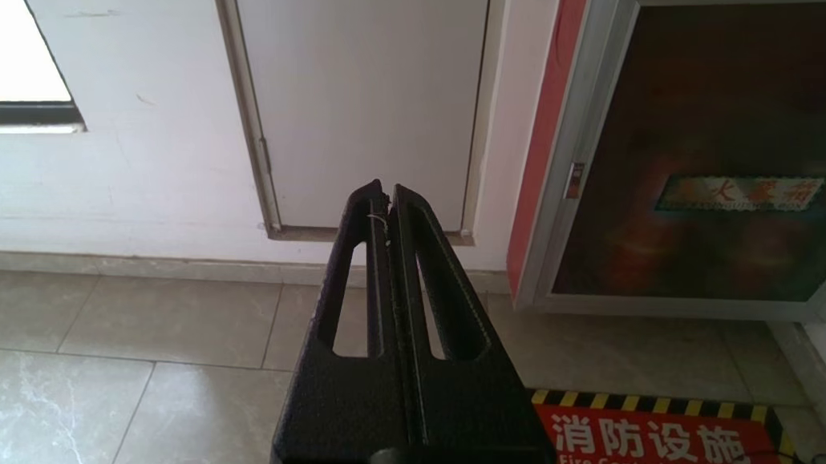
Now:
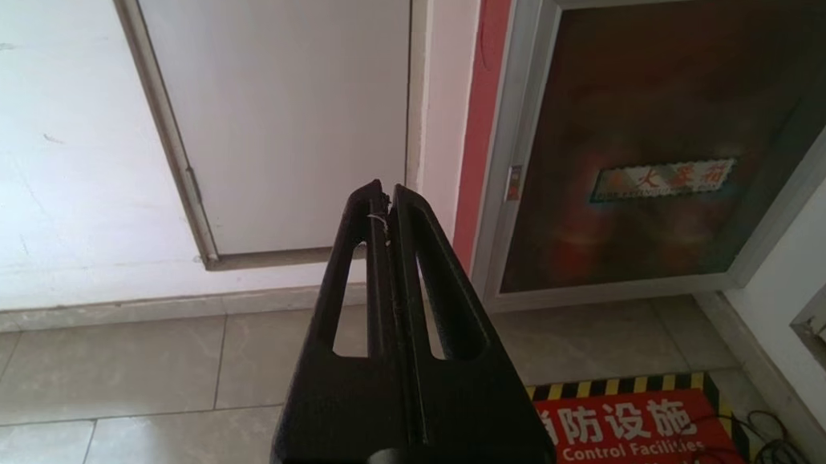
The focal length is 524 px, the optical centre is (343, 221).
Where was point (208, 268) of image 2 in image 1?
[270, 236]
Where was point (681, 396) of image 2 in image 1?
[738, 426]
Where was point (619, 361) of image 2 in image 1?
[673, 381]
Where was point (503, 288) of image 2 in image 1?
[555, 289]
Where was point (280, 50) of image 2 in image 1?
[357, 32]
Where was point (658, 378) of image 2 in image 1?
[715, 404]
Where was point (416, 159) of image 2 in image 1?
[481, 148]
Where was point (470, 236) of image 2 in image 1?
[526, 230]
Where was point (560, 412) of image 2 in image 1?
[602, 422]
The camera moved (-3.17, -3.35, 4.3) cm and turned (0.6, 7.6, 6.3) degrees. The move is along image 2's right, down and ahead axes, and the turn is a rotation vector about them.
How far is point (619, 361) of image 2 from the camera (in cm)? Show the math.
Same point in image 1: (673, 381)
Lens distortion: small
Corrected for the turn = (673, 381) rotated by (-0.6, -7.6, -6.3) degrees = (598, 344)
Shift in x = 598 - 619 = -21 px
Pixels from centre = 598 - 343 = 255 px
Depth = (focal length * move right - pixels from centre * move ahead) / shift = (524 * (-3.17) - 255 * 4.3) / (-21) = (-1661.08 - 1096.5) / (-21) = -2757.58 / (-21) = 131.3 cm
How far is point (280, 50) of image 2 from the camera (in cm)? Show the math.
Same point in image 1: (357, 32)
Lens distortion: small
Corrected for the turn = (357, 32) rotated by (-0.6, -7.6, -6.3) degrees = (267, 40)
Shift in x = 267 - 280 = -13 px
Pixels from centre = 267 - 343 = -76 px
Depth = (focal length * move right - pixels from centre * move ahead) / shift = (524 * (-3.17) - (-76) * 4.3) / (-13) = (-1661.08 - (-326.8)) / (-13) = -1334.28 / (-13) = 102.6 cm
